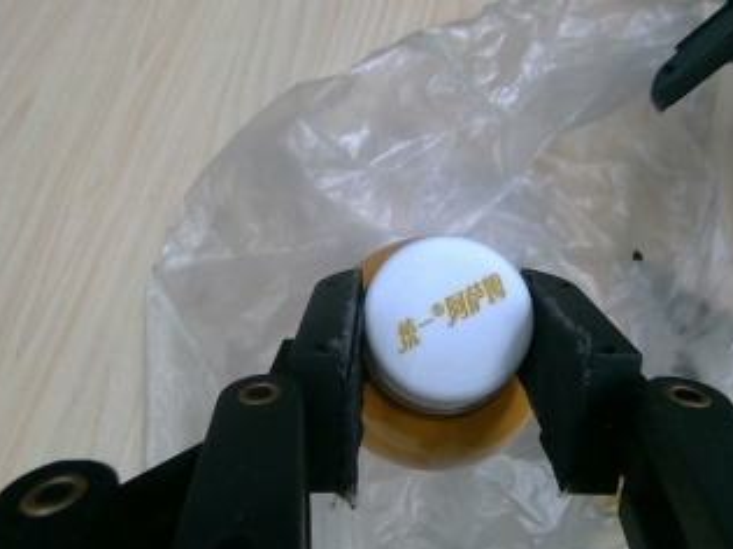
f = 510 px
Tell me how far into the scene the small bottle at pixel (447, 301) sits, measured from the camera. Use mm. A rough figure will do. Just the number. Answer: 89
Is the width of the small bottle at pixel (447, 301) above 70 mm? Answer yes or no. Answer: No.
